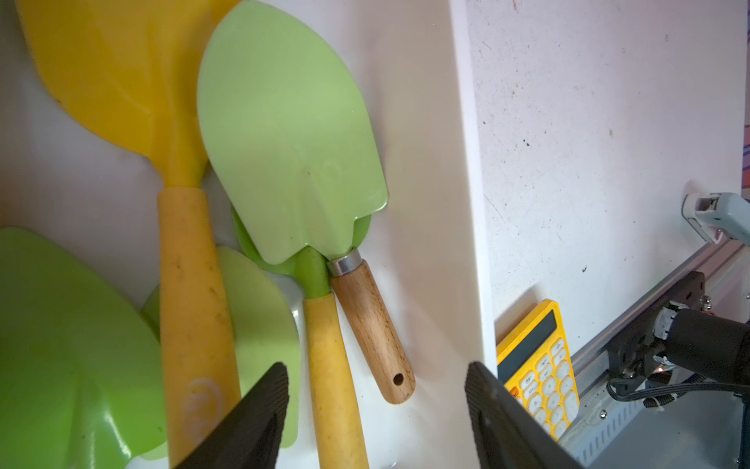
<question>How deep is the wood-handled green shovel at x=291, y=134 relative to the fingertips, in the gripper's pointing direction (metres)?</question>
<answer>0.06 meters</answer>
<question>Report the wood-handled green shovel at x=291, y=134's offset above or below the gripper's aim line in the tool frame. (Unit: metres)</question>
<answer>0.07 meters up</answer>
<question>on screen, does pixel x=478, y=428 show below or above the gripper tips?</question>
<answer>below</answer>
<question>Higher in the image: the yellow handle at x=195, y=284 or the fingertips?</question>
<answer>the yellow handle at x=195, y=284</answer>
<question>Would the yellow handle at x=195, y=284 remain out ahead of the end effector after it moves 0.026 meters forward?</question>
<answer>no</answer>
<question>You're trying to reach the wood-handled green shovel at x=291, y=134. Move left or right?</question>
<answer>left</answer>
